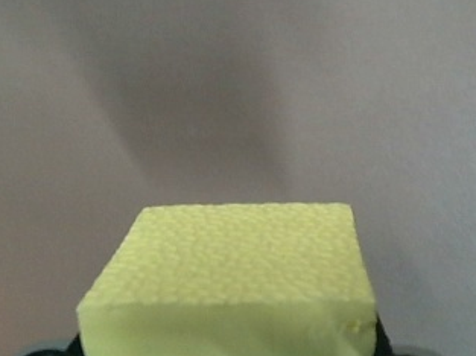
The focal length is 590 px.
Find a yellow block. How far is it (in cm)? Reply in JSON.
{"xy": [228, 315], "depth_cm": 11.5}
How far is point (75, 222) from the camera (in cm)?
28.6
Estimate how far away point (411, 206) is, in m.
0.263
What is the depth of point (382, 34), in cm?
24.8
